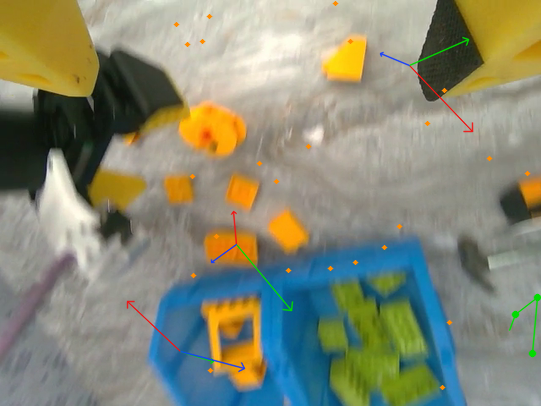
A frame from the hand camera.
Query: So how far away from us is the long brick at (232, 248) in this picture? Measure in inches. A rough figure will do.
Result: 16
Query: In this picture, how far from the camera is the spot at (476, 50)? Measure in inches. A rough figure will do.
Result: 3
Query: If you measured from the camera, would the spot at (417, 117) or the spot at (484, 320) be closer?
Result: spot at (417, 117)
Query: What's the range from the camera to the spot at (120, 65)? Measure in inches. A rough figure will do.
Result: 8
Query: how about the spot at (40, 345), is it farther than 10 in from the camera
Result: Yep.
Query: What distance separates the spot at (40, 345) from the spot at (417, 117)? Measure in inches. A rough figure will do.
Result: 30
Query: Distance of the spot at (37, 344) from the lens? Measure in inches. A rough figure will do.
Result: 25
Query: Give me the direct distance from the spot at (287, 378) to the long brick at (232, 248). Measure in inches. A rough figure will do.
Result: 6
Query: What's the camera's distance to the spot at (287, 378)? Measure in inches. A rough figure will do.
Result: 13
